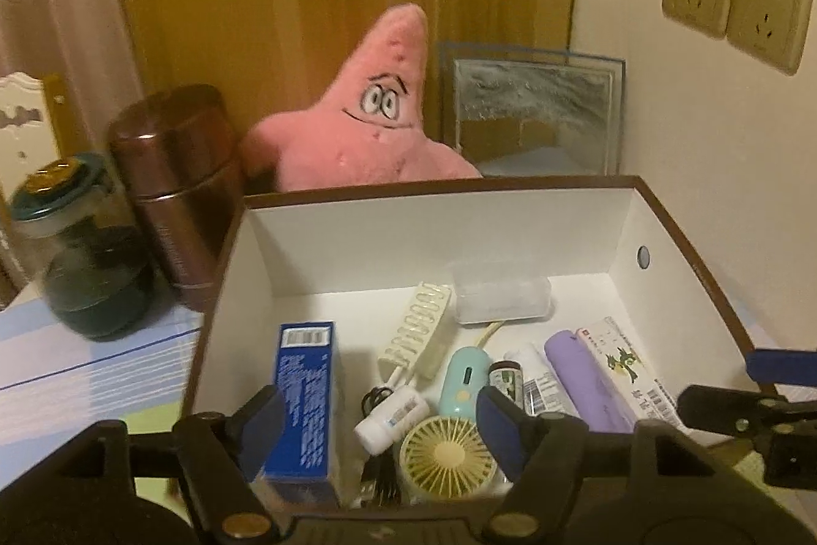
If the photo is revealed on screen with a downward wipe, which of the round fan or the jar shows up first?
the jar
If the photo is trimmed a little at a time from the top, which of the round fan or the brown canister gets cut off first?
the brown canister
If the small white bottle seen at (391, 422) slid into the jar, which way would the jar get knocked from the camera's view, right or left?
left
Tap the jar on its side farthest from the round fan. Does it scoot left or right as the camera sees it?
right
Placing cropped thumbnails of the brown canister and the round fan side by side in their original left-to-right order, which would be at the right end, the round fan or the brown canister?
the round fan
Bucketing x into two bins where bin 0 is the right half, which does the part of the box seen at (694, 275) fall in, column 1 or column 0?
column 0
